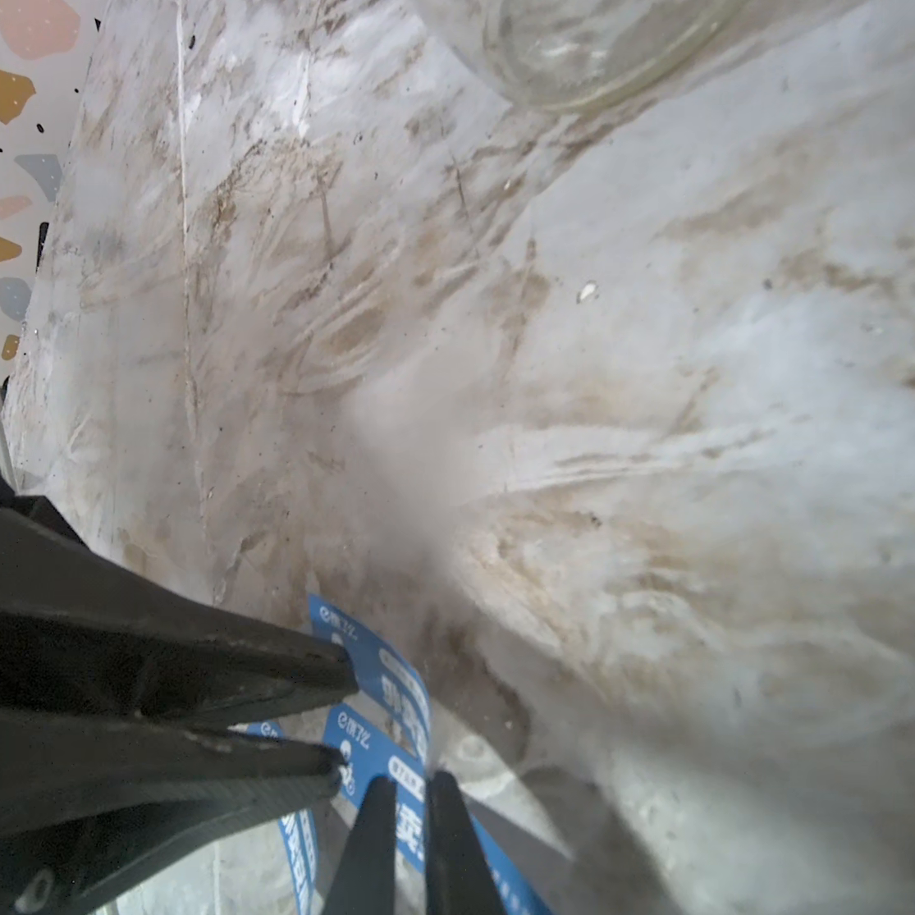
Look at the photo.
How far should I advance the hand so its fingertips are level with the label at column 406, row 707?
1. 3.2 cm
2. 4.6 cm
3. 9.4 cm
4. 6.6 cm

1.

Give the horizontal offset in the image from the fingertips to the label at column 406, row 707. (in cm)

0.2 cm to the left

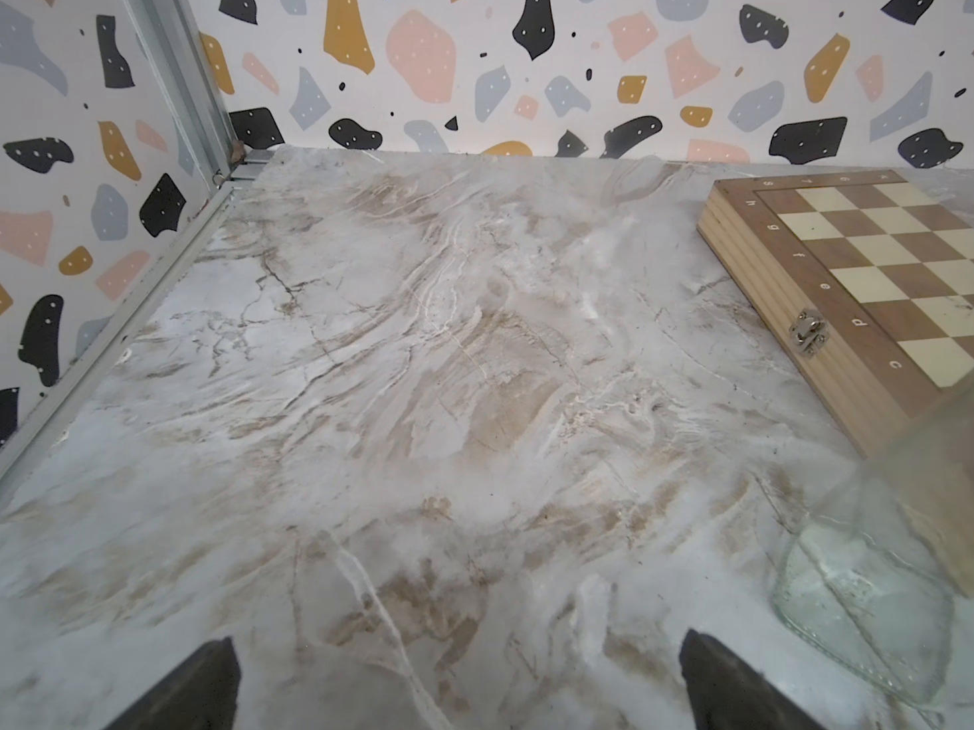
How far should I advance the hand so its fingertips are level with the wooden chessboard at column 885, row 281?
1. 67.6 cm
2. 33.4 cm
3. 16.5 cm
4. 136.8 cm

3.

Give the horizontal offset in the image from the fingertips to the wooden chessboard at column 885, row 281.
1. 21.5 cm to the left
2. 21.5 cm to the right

2.

